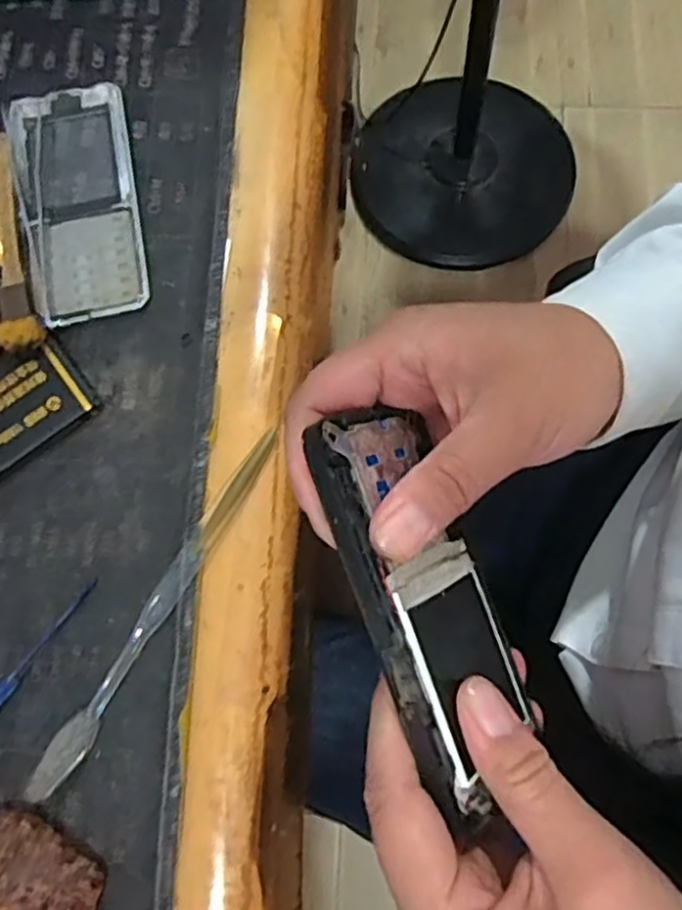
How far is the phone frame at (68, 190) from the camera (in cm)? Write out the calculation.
Opposite edges: (60, 90), (95, 319)
Actual size across the view ≈ 11.2 cm
Size in the image = √((95 − 60)² + (319 − 90)²) = 232 px
Focal length ≈ 710 px
Depth = focal length × actual size ÷ size in the image = 710 × 11.2 ÷ 232 = 34.3 cm
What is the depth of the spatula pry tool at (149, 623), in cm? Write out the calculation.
Opposite edges: (277, 440), (32, 804)
Actual size across the view ≈ 17.9 cm
Size in the image = √((277 − 32)² + (804 − 440)²) = 439 px
Depth = focal length × actual size ÷ size in the image = 710 × 17.9 ÷ 439 = 28.9 cm
